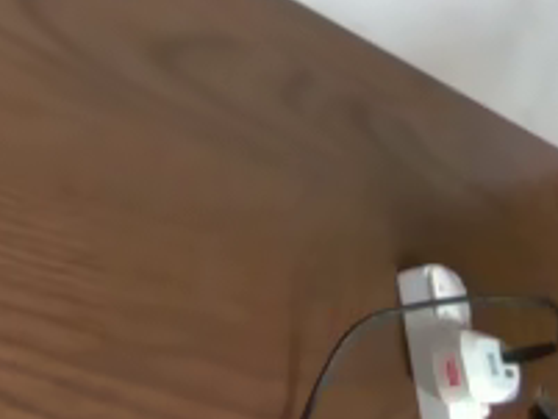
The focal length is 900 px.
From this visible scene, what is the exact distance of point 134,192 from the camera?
521 millimetres

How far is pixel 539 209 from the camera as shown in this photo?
0.992 metres

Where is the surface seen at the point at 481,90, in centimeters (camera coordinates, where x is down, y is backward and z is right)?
(-11.9, -93.3, 19.4)

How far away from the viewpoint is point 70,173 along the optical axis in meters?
0.484

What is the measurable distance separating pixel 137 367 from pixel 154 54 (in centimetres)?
20.4

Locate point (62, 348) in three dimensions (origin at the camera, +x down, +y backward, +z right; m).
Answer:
(0.070, -0.448, -0.109)

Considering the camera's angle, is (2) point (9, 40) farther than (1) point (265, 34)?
No

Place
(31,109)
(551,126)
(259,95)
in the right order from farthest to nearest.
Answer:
(551,126), (259,95), (31,109)

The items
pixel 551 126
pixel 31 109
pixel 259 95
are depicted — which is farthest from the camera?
pixel 551 126

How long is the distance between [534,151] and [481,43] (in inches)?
9.18

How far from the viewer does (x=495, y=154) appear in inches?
37.36

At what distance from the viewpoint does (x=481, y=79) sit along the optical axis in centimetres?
91.4

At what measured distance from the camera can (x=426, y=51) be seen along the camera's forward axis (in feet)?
2.774

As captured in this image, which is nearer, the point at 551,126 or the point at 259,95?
the point at 259,95

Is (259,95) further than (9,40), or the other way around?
(259,95)

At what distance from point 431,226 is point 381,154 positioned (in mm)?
78

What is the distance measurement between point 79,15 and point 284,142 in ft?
0.639

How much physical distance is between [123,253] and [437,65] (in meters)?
0.465

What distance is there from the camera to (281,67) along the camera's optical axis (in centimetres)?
69.0

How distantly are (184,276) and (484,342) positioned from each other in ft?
0.792

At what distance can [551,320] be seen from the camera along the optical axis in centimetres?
92.4

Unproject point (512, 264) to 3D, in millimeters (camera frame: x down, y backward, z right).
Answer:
(50, -896, 210)

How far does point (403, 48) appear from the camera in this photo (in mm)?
834
